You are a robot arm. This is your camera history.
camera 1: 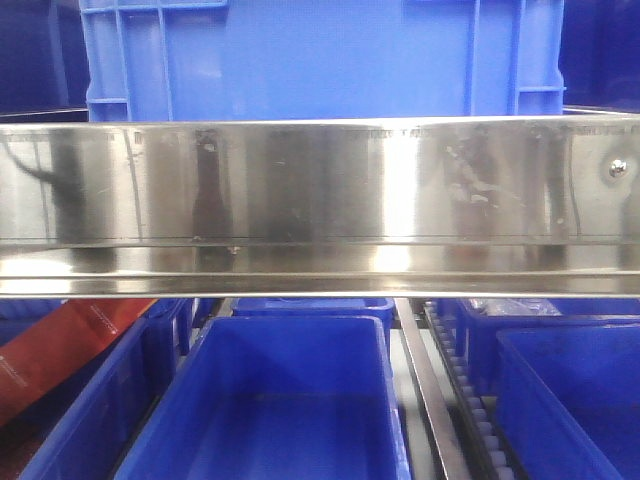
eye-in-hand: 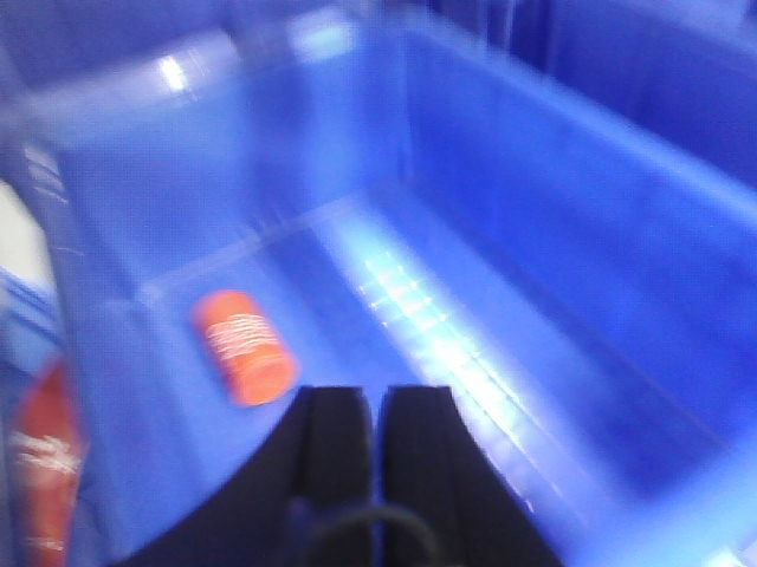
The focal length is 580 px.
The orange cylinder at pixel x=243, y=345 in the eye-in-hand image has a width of 1.9 inches.
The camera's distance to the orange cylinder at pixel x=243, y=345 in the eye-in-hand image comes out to 16.8 inches.
